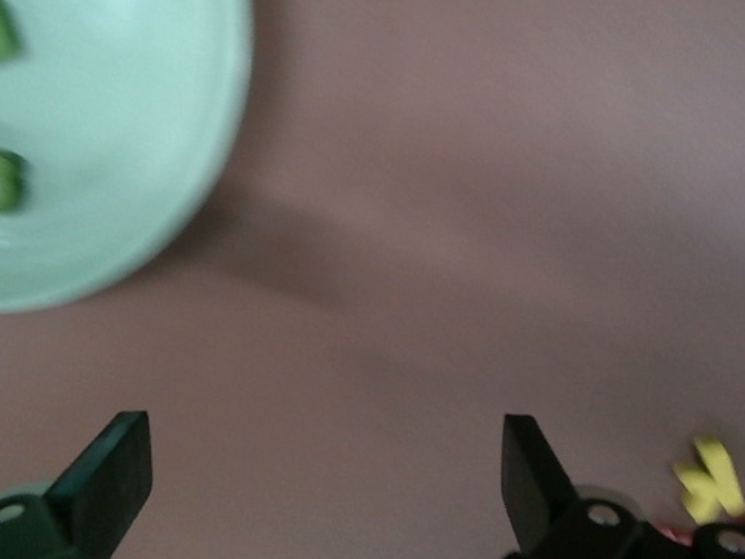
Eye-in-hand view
<question>The gripper must shift which way to line up with the green plate at pixel column 59, row 30, left or right?</question>
<answer>The green plate at pixel column 59, row 30? left.</answer>
<question>Point the gripper at the green plate at pixel column 59, row 30: going by the camera picture, up or down?</question>
<answer>Shift up, then it points at the green plate at pixel column 59, row 30.</answer>
<question>How far does the hand need to go straight ahead to be even with the green plate at pixel column 59, row 30?</question>
<answer>Approximately 5.1 centimeters.</answer>
